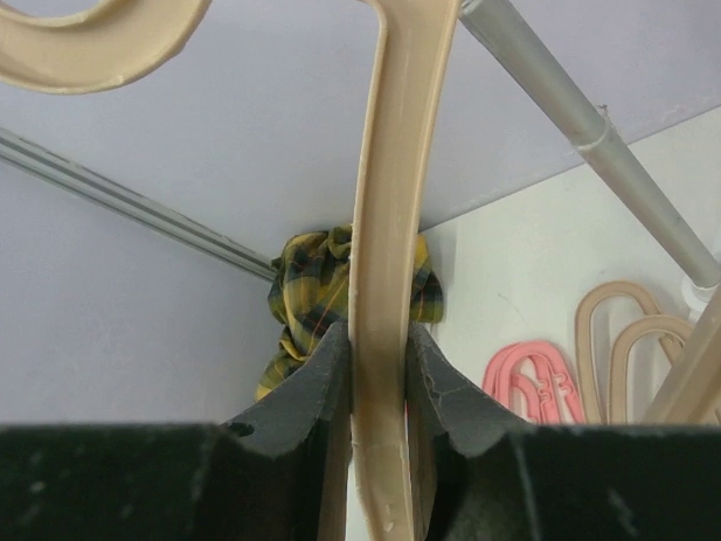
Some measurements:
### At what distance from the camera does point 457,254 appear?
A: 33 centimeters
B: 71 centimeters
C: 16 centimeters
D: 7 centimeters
B: 71 centimeters

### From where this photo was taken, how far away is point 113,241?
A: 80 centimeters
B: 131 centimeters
A: 80 centimeters

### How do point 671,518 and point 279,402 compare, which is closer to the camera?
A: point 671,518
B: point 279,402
A: point 671,518

